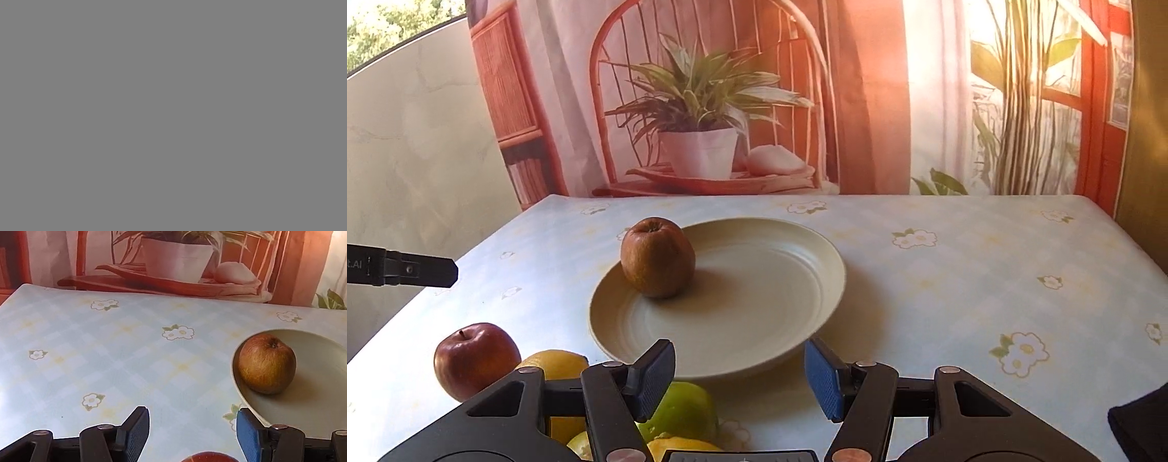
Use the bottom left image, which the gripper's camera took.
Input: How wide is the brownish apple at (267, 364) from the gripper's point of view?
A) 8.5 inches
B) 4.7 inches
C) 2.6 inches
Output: C
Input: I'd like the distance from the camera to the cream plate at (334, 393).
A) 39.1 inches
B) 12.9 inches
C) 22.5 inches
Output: B
